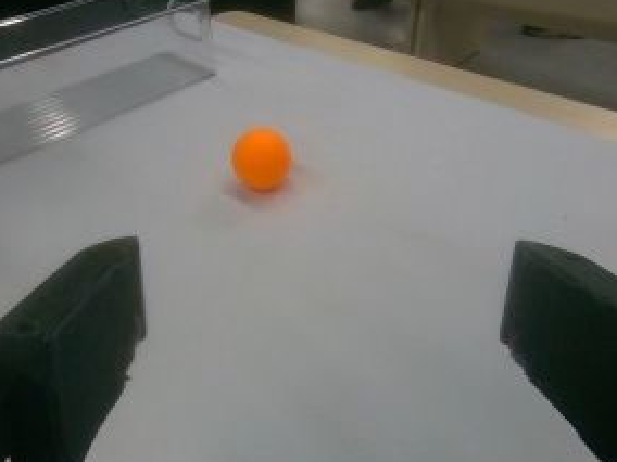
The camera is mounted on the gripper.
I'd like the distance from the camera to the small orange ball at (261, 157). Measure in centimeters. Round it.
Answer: Approximately 31 cm.
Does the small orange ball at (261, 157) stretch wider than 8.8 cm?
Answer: no
